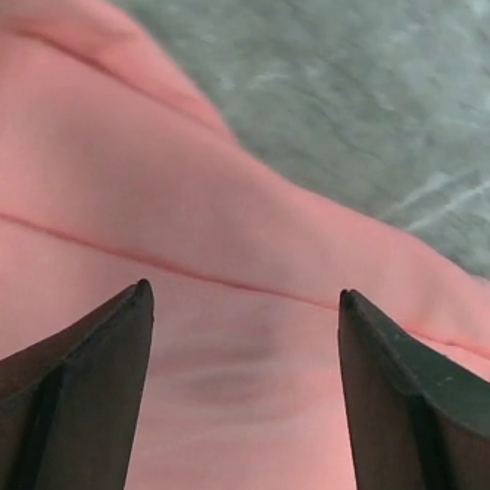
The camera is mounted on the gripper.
[request] In this image, how far are the gripper's fingertips from the cloth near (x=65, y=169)? Tell me briefly.
[reply] 6.7 cm from the fingertips.
